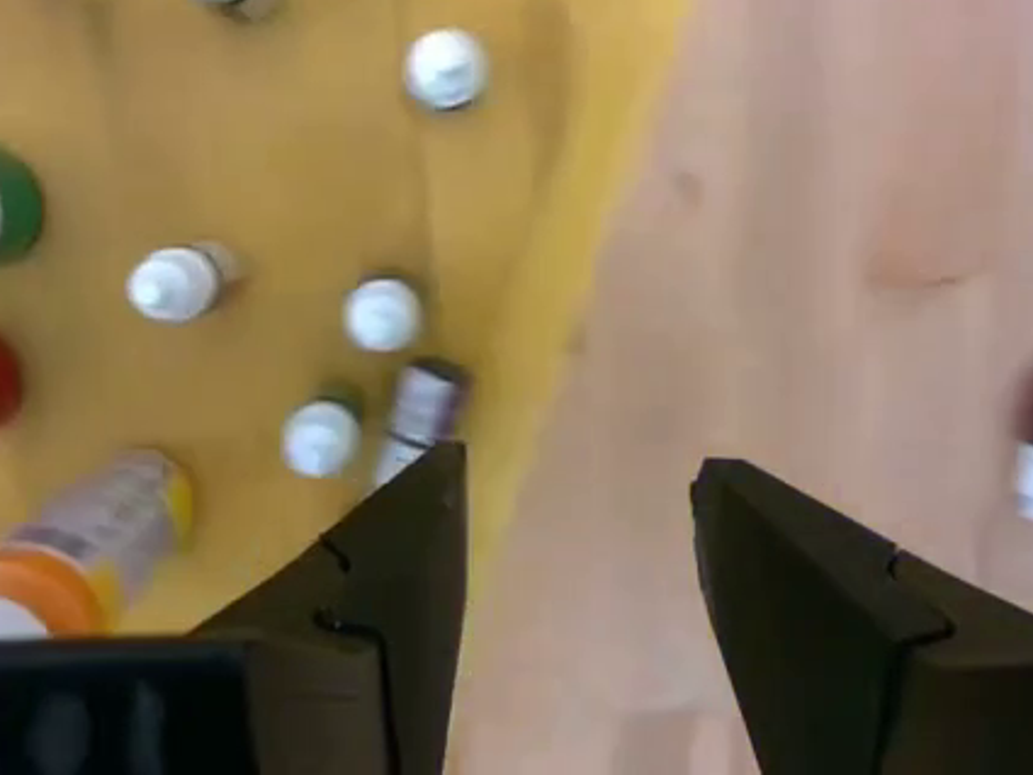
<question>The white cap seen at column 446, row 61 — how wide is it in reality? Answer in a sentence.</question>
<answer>For the white cap seen at column 446, row 61, the width is 19mm.</answer>
